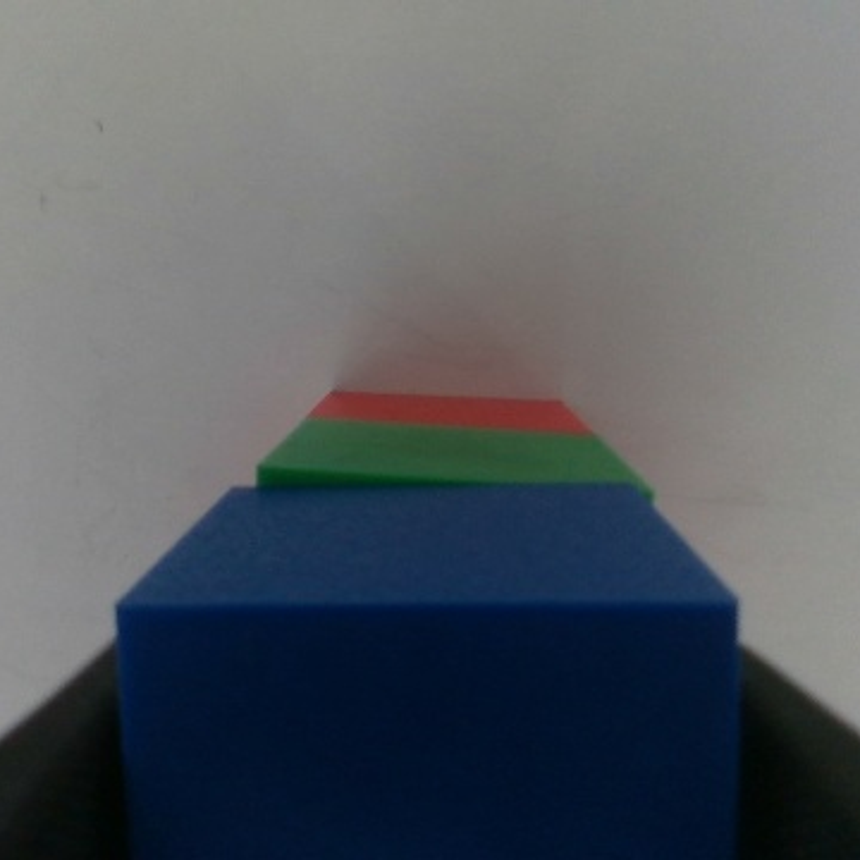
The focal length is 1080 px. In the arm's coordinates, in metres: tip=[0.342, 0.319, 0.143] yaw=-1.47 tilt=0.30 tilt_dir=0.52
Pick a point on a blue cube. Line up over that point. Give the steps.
Blue cube: pixel (421, 693)
Where the gripper would land: (423, 715)
Offset right in the picture ≈ 0.001 m
Offset up in the picture ≈ 0.009 m
Picture right, in the arm's axes = (cos(yaw), sin(yaw)) = (cos(-1.47), sin(-1.47)) = (0.101, -0.995)
Picture up, in the arm's axes = (-sin(yaw), cos(yaw)) = (0.995, 0.101)
Move = offset right * picture right + offset up * picture up = 0.001 * (0.101, -0.995) + 0.009 * (0.995, 0.101) = (0.009, 0.000) m
Goal = tip + move = (0.342, 0.319) + (0.009, 0.000) = (0.351, 0.319) m
Length of the move = sqrt(0.009^2 + 0.000^2) = 0.009 m
Lined up before the move (within 0.02 m)? 0.009 < 0.02, so yes
